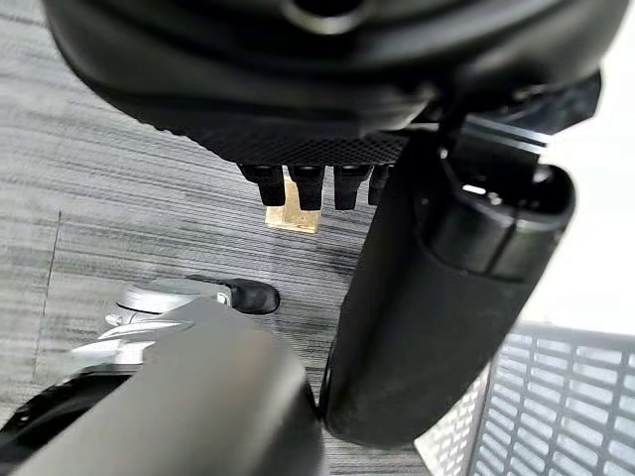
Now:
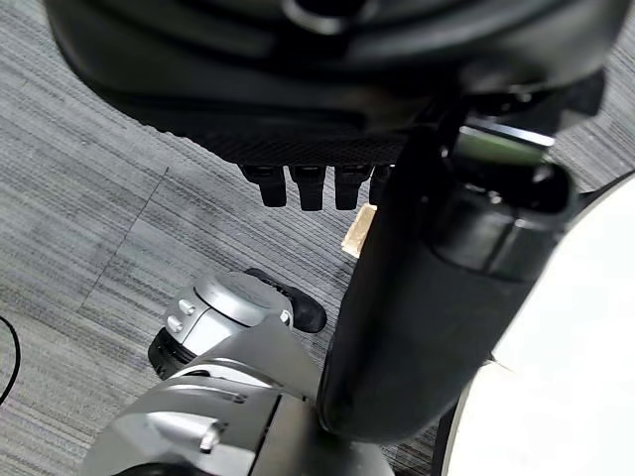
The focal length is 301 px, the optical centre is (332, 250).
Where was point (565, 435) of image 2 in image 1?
hidden
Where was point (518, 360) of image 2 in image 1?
hidden
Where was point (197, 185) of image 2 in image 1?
[98, 218]
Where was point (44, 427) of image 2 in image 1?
out of view
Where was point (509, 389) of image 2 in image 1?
hidden
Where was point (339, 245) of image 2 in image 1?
[264, 223]
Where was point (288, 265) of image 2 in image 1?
[222, 259]
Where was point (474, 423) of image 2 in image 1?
hidden
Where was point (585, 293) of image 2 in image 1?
hidden
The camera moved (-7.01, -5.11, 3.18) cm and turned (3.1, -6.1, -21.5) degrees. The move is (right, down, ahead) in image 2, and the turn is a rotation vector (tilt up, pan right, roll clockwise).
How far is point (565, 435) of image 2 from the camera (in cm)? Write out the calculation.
Match in image 1: hidden, so can't triangulate
Depth ≈ 31.4 cm
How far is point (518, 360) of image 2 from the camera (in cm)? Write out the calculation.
Match in image 1: hidden, so can't triangulate
Depth ≈ 30.2 cm
